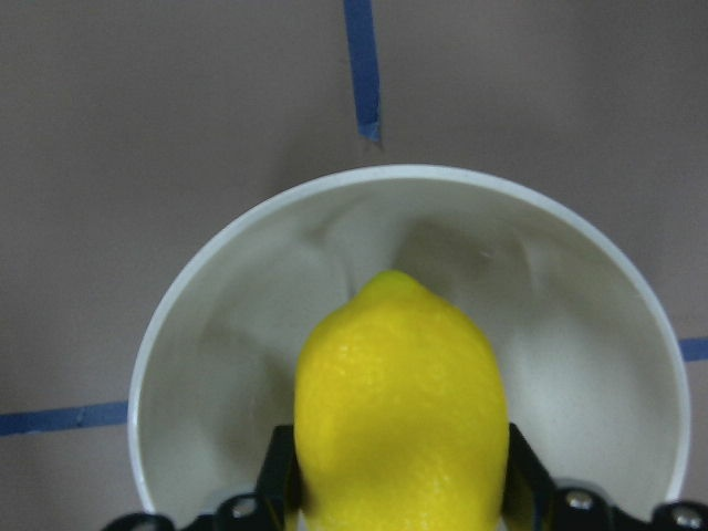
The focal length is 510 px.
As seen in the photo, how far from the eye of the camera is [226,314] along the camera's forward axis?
0.176 meters

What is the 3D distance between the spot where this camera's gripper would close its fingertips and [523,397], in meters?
0.071

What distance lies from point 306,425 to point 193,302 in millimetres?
49

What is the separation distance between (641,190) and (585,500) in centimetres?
13.2

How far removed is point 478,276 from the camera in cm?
20.1

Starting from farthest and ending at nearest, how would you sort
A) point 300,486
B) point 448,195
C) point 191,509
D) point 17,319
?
point 17,319, point 448,195, point 191,509, point 300,486

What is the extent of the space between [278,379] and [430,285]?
7.0 centimetres

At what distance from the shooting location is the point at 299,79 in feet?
0.630

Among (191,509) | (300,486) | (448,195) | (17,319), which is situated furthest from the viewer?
(17,319)

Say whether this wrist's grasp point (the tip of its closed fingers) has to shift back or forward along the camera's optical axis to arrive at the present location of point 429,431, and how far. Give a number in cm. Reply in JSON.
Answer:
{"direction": "back", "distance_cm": 2.5}

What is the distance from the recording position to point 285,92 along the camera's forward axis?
19.3 cm

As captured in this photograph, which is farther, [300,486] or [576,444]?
[576,444]

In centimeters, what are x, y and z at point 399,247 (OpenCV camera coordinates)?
(1.7, -0.7, 19.6)

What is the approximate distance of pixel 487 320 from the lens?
0.204m

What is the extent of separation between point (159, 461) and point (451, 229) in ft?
0.412

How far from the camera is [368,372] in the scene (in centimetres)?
14.4

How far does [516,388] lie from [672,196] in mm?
95

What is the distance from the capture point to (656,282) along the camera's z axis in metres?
0.202

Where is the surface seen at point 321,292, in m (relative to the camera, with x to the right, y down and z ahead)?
(-0.013, 0.010, 0.198)

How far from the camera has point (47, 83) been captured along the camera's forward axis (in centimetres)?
19.6

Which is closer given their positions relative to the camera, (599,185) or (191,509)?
(191,509)

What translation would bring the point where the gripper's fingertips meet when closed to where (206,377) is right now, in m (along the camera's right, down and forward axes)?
(-0.062, -0.020, 0.014)

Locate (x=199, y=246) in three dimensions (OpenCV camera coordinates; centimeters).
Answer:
(-6.3, -0.8, 20.7)

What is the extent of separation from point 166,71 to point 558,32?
145 millimetres

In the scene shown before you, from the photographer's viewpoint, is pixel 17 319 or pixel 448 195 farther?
pixel 17 319

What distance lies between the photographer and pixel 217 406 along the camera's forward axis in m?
0.179

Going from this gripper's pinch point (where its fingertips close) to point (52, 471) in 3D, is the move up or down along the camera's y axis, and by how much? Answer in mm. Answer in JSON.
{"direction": "down", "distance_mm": 35}
